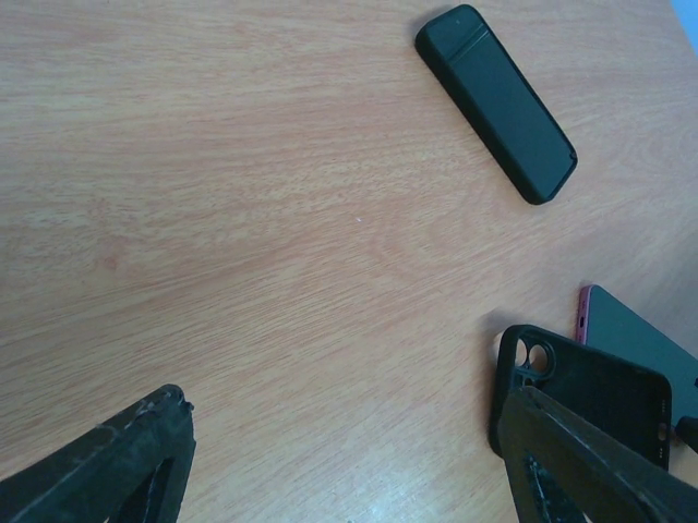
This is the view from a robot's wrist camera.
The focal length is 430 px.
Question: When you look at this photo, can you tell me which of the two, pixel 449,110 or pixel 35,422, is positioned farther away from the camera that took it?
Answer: Pixel 449,110

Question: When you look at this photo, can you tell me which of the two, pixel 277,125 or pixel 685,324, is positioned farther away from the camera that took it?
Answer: Pixel 685,324

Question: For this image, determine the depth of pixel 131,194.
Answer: 17.7 cm

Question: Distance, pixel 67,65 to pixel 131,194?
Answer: 6.2 cm

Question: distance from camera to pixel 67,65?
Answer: 17.9 cm

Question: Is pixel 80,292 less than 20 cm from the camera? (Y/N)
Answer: Y

